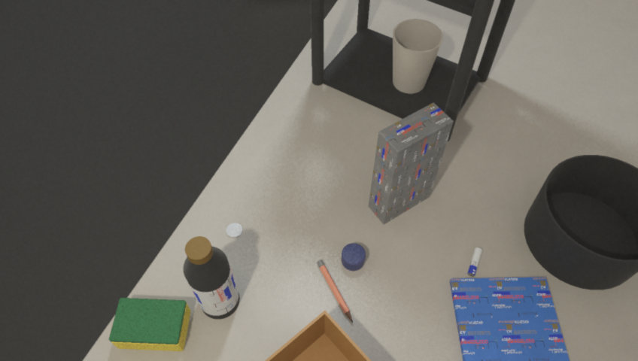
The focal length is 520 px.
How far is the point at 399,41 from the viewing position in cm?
90.7

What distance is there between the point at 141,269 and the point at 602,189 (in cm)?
121.3

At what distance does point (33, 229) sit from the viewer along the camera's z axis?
1589 mm

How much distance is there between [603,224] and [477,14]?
0.378 meters

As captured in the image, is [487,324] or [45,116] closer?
[487,324]

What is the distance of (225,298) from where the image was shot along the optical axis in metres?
0.669

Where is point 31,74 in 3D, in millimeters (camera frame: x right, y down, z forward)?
(-1086, -399, 1969)

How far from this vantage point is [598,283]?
0.715 metres

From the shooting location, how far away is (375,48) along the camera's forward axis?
39.47 inches

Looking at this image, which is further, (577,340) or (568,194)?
(568,194)

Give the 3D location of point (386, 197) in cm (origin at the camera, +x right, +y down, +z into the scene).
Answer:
(9.5, 2.4, 73.9)

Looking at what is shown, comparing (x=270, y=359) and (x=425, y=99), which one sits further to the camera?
(x=425, y=99)

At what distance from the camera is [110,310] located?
144.4 cm

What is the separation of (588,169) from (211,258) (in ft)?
1.841

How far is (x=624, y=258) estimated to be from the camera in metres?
0.757

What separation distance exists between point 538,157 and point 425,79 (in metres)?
0.231

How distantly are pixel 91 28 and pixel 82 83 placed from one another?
31.8 cm

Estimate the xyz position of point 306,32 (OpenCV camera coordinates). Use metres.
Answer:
(-0.050, -0.594, 2.098)

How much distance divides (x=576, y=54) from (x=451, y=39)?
240 millimetres

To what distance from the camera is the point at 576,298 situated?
2.387 feet

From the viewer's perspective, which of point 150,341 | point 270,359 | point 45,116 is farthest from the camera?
point 45,116

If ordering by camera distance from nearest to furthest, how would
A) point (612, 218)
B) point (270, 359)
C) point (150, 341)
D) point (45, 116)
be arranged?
1. point (270, 359)
2. point (150, 341)
3. point (612, 218)
4. point (45, 116)

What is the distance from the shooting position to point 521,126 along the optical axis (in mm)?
905
